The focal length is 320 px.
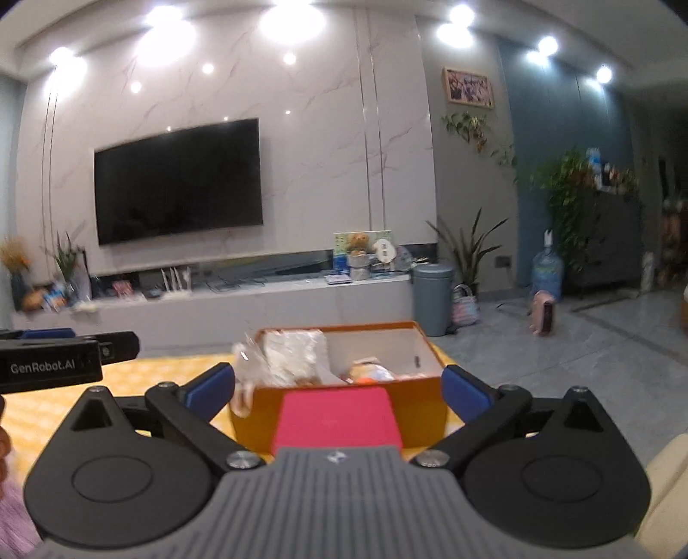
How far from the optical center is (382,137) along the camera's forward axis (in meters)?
2.019

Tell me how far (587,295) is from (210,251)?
313.4cm

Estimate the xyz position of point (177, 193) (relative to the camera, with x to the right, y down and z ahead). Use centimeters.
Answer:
(-103.0, -61.4, 179.6)

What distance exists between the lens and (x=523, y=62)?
200.9cm

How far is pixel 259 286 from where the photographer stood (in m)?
1.990

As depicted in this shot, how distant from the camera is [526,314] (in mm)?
2061

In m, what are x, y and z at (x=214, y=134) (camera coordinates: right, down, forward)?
(-0.791, -0.979, 1.748)

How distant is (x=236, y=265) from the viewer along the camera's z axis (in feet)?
6.791

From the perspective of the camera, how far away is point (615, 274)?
2.227 m

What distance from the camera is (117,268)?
191.8cm

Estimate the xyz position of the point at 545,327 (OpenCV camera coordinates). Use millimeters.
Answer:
(1220, 219, 1625)

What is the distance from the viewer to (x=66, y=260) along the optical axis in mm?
1696

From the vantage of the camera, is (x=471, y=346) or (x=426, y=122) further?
(x=426, y=122)

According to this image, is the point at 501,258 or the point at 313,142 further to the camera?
the point at 501,258

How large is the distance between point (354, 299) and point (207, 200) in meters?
1.107

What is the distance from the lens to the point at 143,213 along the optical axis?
1.783 m

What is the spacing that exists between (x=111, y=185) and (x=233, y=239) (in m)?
0.982

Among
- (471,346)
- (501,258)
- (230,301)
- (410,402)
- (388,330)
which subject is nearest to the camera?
(410,402)

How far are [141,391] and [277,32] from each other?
2.354m

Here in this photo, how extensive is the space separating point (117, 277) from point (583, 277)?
145.67 inches

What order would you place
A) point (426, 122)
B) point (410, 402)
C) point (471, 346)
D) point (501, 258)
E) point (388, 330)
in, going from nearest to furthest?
point (410, 402), point (388, 330), point (471, 346), point (426, 122), point (501, 258)

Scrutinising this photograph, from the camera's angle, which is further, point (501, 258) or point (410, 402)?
point (501, 258)

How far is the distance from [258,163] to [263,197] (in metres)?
0.233
